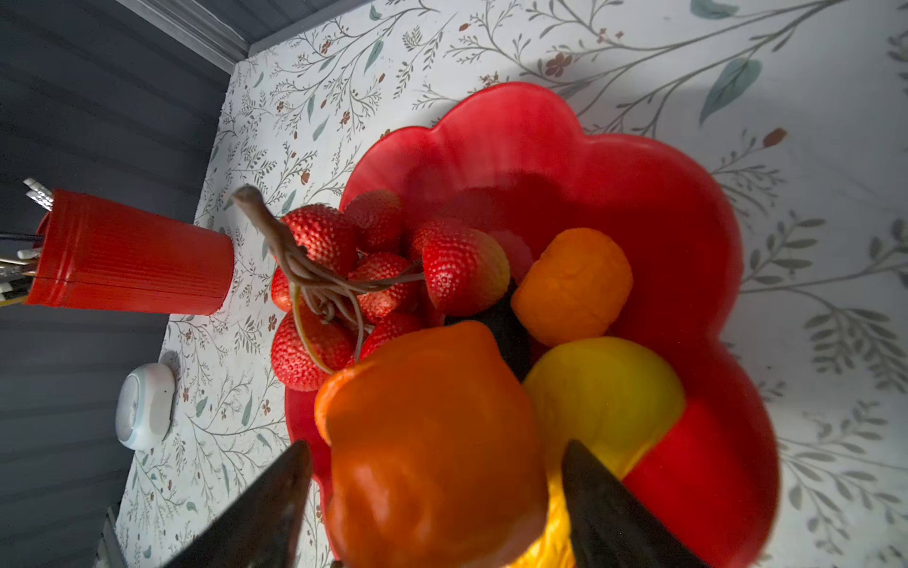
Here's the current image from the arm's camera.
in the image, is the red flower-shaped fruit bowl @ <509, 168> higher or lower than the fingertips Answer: The red flower-shaped fruit bowl @ <509, 168> is higher in the image.
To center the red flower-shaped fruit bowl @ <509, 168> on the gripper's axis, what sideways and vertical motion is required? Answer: Shift 43 mm right and 57 mm up.
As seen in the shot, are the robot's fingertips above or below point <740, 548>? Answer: The robot's fingertips appear above point <740, 548> in the shot.
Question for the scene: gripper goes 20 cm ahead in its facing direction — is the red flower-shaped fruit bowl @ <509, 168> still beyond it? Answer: no
